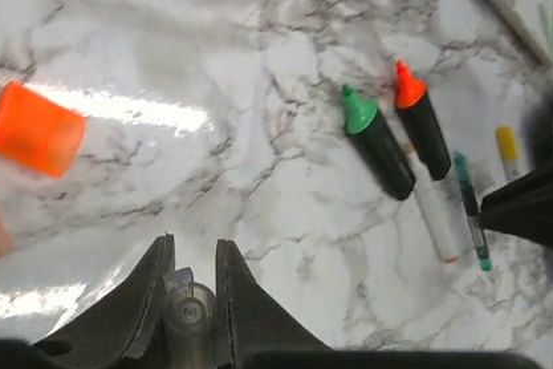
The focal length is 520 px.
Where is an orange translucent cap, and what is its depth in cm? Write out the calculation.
Pixel: (29, 130)
Edge pixels: (19, 163), (50, 101)
Apparent span = sqrt((50 - 19)^2 + (163 - 101)^2) = 69 px
Physical span ≈ 2.5 cm
Depth = focal length * physical span / apparent span = 520 * 2.5 / 69 = 18.8 cm
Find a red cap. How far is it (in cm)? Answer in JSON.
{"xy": [410, 88], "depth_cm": 34.2}
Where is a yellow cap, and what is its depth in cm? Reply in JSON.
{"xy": [507, 146], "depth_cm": 45.6}
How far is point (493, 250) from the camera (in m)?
0.466
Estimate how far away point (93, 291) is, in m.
0.222
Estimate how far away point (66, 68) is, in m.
0.209
